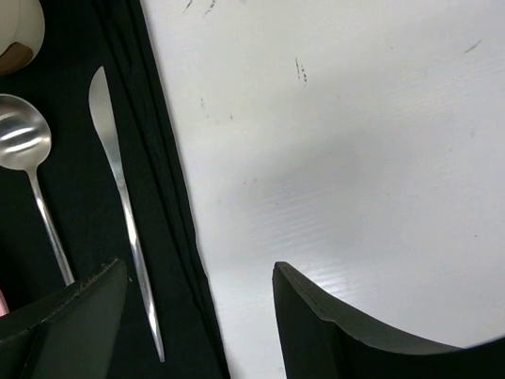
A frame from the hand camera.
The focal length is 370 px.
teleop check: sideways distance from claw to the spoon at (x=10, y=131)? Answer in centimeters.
Approximately 12.5 centimeters to the left.
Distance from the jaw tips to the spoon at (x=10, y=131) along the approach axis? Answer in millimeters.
Approx. 116 millimeters.
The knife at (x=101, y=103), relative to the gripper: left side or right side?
Going by the photo, left.
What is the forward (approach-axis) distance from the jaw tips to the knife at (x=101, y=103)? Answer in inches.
Still 5.6 inches.
